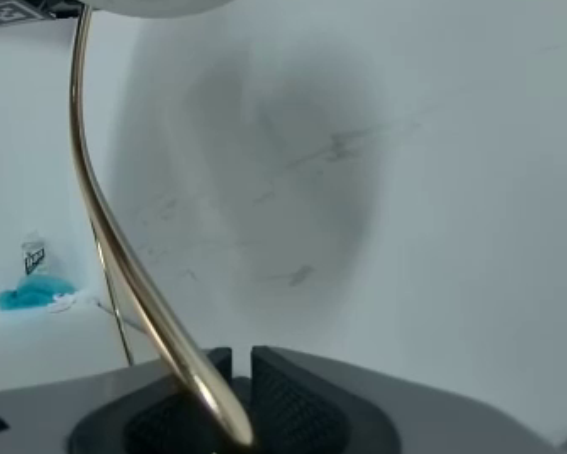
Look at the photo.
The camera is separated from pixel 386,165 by 15.3 centimeters.
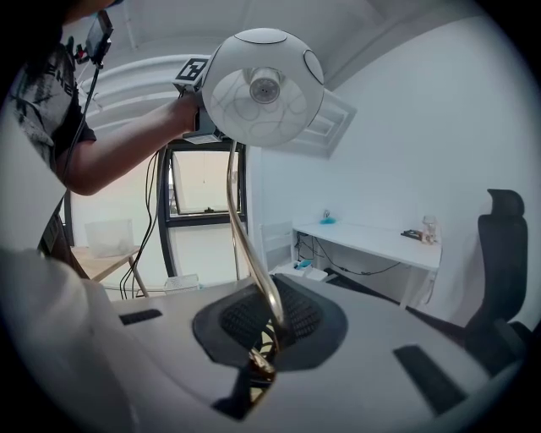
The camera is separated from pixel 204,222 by 130.3 centimeters.
